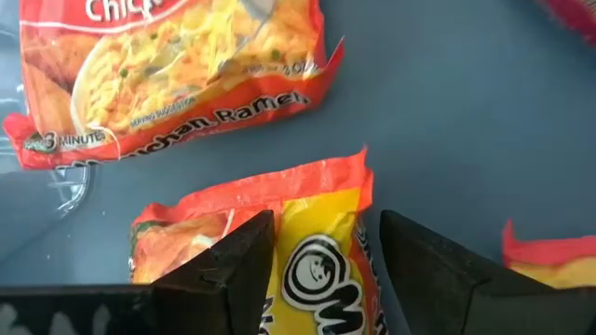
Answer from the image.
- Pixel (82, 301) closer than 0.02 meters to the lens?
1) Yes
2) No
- 2) No
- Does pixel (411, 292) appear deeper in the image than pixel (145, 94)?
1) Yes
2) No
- 2) No
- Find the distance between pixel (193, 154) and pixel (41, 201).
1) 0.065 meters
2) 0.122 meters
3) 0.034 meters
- 2) 0.122 meters
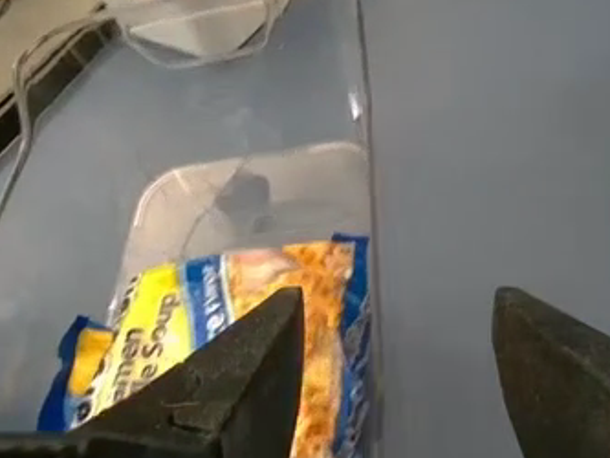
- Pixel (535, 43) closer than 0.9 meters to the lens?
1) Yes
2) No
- 1) Yes
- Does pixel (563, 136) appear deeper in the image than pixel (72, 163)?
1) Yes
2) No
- 2) No
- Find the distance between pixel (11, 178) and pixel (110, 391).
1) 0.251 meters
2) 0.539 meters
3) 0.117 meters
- 1) 0.251 meters
